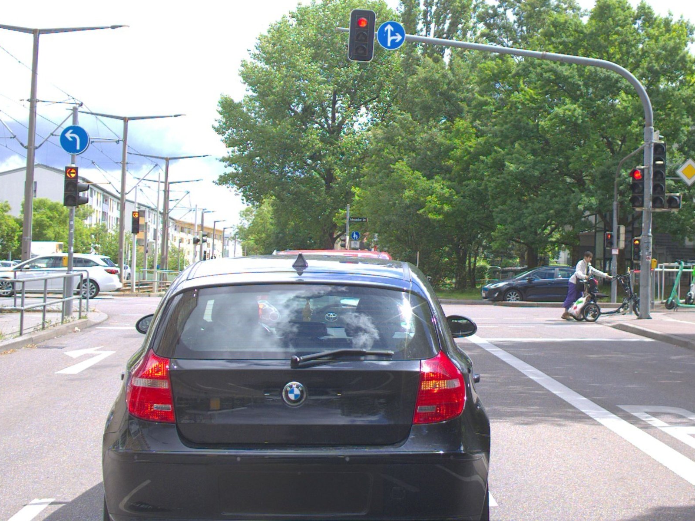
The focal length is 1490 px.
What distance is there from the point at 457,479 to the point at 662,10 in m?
57.0

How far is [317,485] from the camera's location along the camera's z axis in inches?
237

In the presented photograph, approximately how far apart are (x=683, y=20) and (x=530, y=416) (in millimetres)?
51614

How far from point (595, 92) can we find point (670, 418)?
46.6 meters

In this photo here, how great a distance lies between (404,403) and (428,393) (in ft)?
0.92

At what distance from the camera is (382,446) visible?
19.7 ft

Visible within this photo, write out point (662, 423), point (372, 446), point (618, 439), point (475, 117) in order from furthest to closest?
point (475, 117) > point (662, 423) > point (618, 439) > point (372, 446)

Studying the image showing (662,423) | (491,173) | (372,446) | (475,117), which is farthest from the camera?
(475,117)

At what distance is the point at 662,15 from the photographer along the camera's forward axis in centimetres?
6072

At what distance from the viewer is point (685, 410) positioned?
1403cm

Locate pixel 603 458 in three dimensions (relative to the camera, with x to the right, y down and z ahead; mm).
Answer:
(1844, 1415, 10694)

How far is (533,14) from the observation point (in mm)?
71821

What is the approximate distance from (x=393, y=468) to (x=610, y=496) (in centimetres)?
339

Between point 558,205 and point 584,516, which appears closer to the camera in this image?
point 584,516

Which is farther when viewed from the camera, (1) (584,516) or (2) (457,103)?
(2) (457,103)

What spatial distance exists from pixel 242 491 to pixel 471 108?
67233 millimetres

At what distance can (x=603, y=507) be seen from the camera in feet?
28.0

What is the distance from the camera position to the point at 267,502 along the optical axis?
233 inches

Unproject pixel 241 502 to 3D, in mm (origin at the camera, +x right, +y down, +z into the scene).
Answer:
(-427, 971, 6026)

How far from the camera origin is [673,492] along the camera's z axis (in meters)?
9.09

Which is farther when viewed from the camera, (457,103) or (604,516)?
(457,103)

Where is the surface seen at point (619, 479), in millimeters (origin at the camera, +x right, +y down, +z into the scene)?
(1757, 1408, 9607)

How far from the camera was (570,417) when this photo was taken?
1329 centimetres
